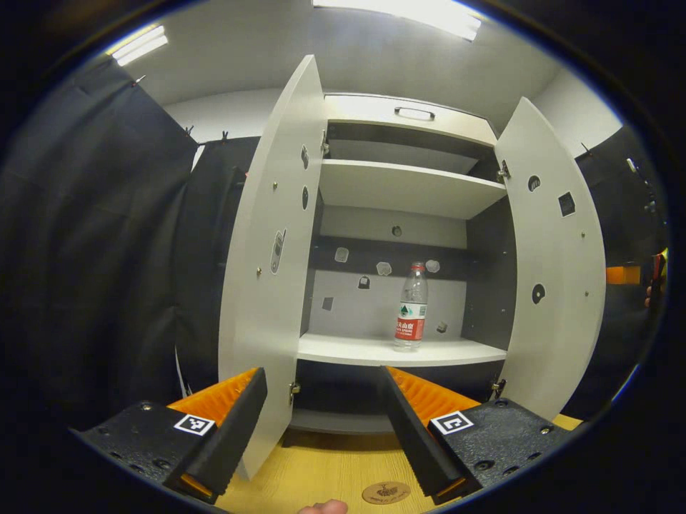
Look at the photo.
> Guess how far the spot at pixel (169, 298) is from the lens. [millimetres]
roughly 721 mm
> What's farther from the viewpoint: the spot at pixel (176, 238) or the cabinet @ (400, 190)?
the spot at pixel (176, 238)
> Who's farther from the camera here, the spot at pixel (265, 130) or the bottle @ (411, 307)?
the bottle @ (411, 307)
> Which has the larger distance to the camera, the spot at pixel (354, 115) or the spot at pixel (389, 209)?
the spot at pixel (389, 209)
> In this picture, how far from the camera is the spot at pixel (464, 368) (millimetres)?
roughly 526 mm
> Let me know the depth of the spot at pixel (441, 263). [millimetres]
roughly 682 mm
